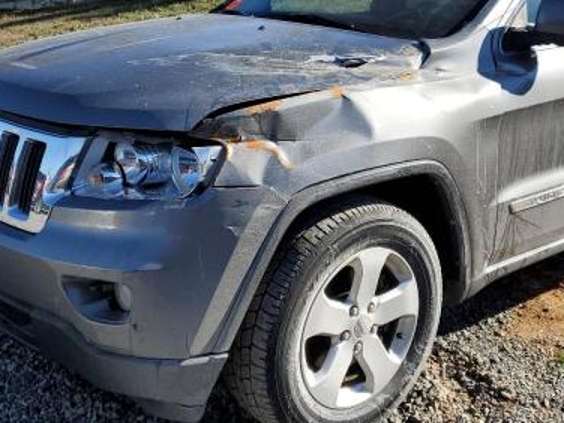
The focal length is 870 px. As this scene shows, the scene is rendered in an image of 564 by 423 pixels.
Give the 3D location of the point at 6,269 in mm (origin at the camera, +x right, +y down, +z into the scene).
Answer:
(-835, 173, 2749)

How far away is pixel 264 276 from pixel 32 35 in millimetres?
10391

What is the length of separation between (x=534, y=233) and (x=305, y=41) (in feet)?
3.94

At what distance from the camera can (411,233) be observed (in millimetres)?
2927

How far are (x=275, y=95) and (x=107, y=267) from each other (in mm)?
711

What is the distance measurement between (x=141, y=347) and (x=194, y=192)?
18.1 inches

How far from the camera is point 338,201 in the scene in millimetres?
2797

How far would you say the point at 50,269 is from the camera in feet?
8.45

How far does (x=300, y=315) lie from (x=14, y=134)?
108cm

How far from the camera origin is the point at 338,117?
8.93ft

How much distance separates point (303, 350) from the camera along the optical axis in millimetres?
2769

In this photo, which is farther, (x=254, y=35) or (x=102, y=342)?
(x=254, y=35)

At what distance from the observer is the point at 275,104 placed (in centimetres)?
262

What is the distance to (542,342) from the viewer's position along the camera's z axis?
3719 millimetres

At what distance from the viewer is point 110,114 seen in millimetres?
2577

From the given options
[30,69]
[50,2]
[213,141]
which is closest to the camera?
[213,141]

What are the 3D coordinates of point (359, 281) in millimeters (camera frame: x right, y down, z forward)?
(254, 228, 2864)

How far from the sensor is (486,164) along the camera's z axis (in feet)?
10.3

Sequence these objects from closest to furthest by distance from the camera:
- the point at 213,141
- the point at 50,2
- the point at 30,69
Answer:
the point at 213,141 < the point at 30,69 < the point at 50,2

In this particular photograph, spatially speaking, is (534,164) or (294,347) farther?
(534,164)

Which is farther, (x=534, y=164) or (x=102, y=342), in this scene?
(x=534, y=164)

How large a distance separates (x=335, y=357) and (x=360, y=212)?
0.49 m

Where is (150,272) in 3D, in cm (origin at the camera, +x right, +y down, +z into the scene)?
(-36, 16, 245)
